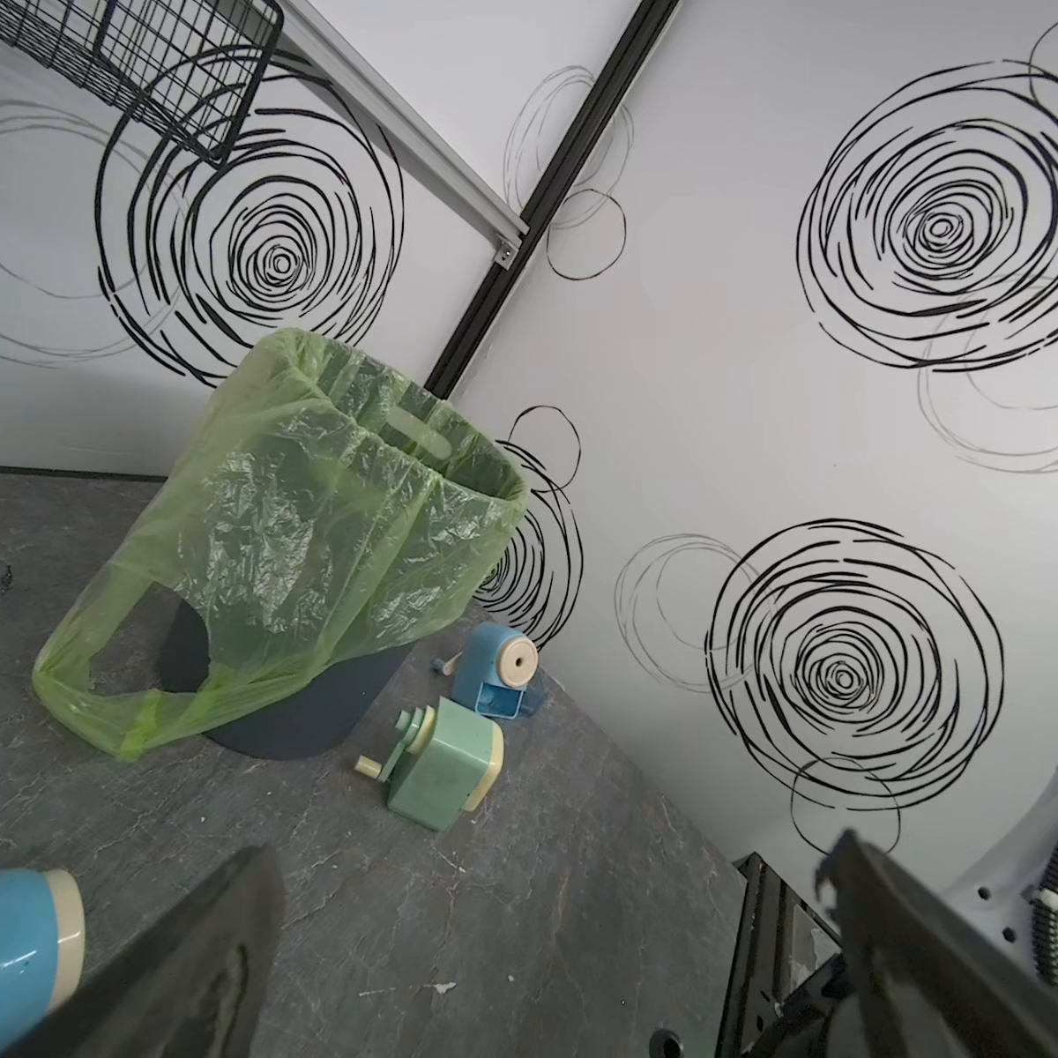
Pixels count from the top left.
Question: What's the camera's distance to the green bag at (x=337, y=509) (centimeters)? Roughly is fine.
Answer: Roughly 33 centimeters.

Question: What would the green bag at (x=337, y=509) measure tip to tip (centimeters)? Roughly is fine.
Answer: Roughly 30 centimeters.

